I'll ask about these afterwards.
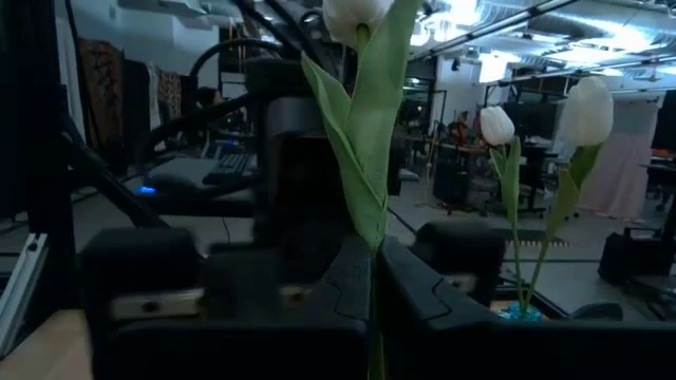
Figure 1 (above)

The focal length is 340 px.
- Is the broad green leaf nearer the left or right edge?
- right
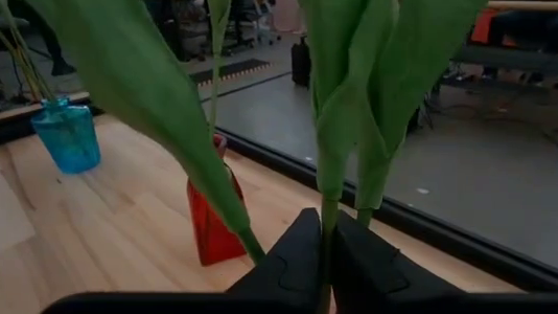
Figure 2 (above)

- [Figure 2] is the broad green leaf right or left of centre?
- left
